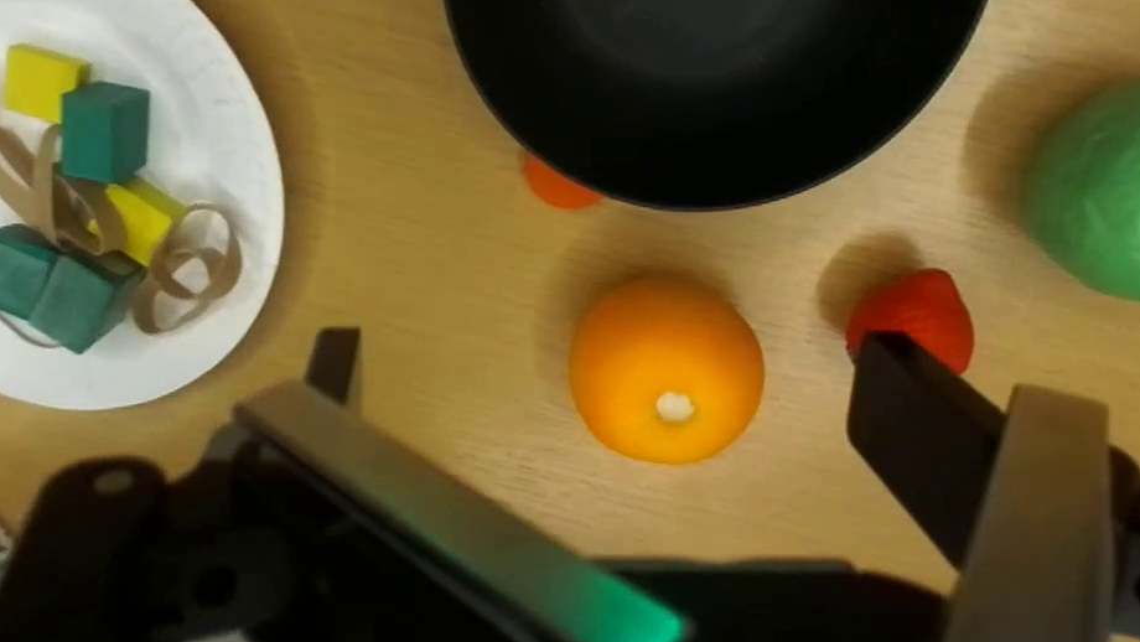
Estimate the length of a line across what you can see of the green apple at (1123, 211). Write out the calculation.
Physical size ≈ 7.5 cm
Edge pixels: (1123, 84), (1123, 299)
Size in the image = 299 - 84 = 215 px
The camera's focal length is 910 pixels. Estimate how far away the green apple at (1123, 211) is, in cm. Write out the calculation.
Distance from the camera = focal length · physical size / size in the image = 910 · 7.5 / 215 = 31.7 cm
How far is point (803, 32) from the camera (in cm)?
35.0
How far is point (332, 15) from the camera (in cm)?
38.8
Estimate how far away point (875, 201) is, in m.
0.369
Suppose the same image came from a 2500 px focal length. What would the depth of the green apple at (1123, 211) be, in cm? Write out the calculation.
Distance from the camera = focal length · physical size / size in the image = 2500 · 7.5 / 215 = 87.2 cm
